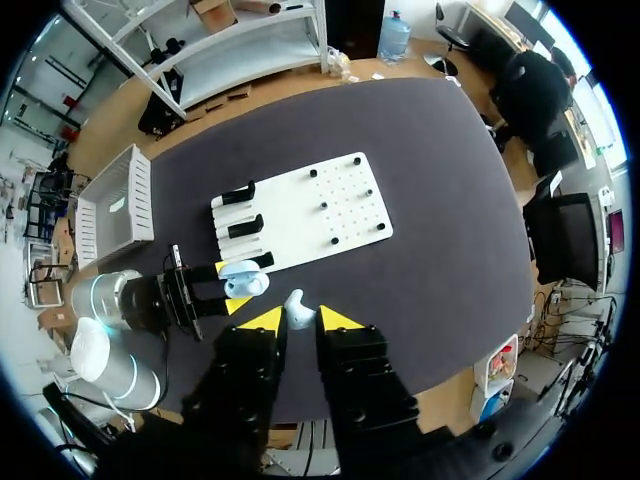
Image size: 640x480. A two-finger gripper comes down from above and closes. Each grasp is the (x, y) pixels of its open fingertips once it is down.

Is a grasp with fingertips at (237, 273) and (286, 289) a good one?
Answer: No

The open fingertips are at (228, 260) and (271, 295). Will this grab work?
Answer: Yes

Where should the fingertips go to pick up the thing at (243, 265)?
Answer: [[220, 252], [255, 316]]

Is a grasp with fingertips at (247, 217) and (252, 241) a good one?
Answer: Yes

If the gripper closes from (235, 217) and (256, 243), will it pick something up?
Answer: Yes

